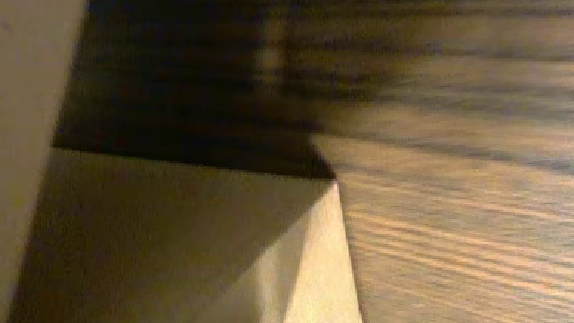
Please tell me the depth of pixel (450, 276) as seen from the camera.
11.6 centimetres
am i right that pixel (409, 279) is further from camera than pixel (133, 252)
yes
How far is pixel (471, 42) from me, looking through this camera?
8.9 centimetres
What distance is there between pixel (409, 279) and pixel (450, 276)?
1.2 centimetres
Who's farther from the camera here, pixel (102, 191) or pixel (490, 34)?
pixel (102, 191)
So how far away from us is pixel (194, 36) in this picture?
12.7 centimetres
